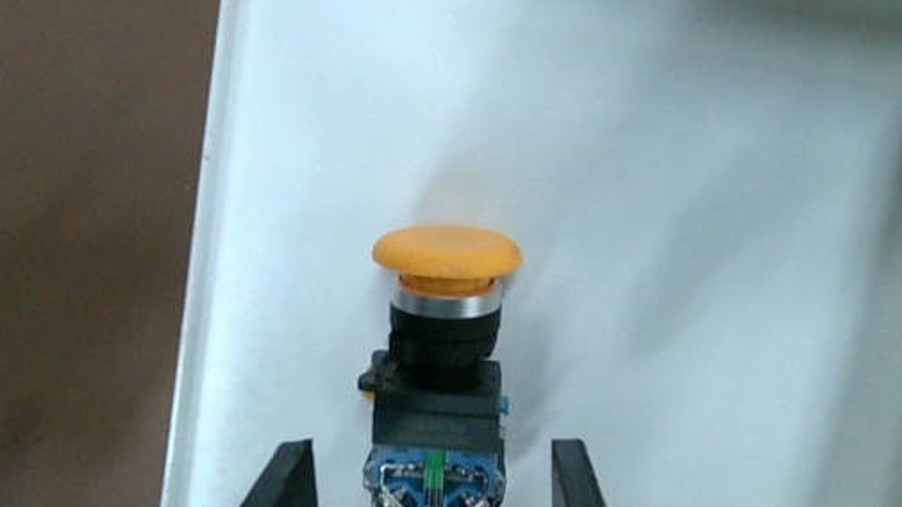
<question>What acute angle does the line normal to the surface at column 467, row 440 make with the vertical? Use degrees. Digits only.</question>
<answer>4</answer>
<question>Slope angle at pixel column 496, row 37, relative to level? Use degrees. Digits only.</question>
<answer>3</answer>
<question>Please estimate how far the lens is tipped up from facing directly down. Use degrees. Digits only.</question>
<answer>11</answer>
